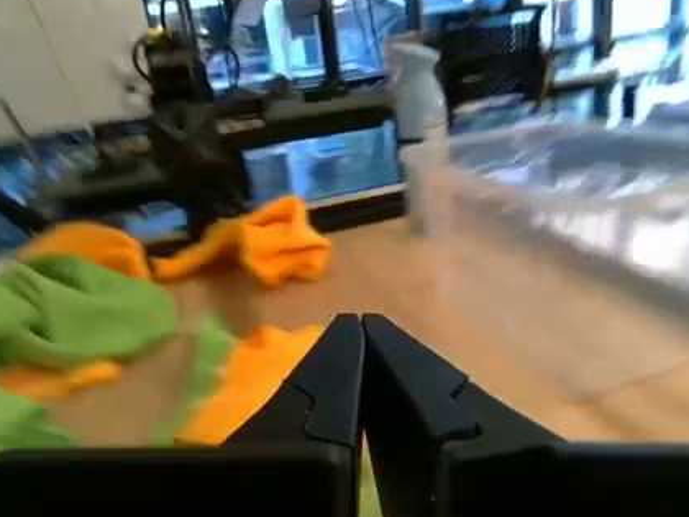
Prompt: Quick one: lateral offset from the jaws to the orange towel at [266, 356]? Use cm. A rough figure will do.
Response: 5 cm to the left

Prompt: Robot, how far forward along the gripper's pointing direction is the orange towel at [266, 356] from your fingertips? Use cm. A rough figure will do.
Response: 23 cm

